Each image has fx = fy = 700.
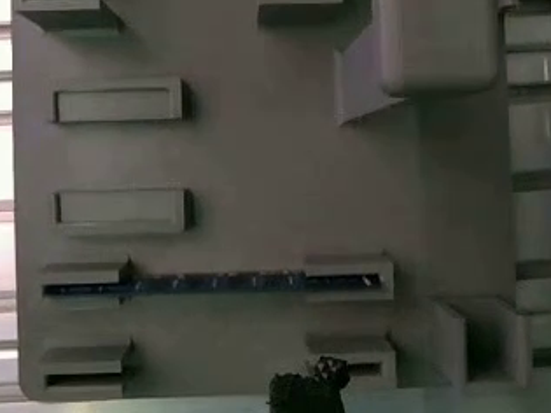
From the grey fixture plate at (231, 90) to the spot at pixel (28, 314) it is 130mm.
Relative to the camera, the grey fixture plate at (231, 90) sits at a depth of 298mm.
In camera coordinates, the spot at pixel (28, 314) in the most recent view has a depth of 303mm.
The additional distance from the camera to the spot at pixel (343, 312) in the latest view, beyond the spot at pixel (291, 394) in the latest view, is 150mm.
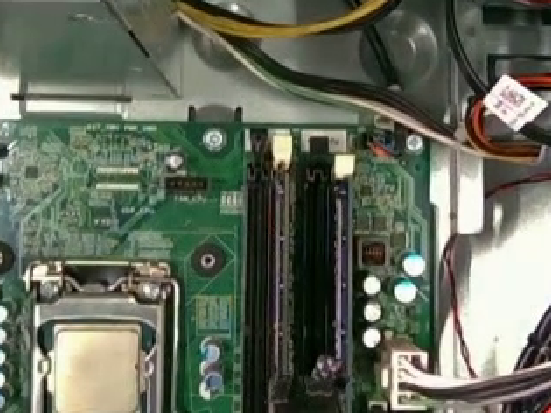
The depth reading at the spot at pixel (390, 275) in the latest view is 252mm.
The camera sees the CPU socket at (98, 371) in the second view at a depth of 244mm.
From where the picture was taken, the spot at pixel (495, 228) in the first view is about 309mm away.
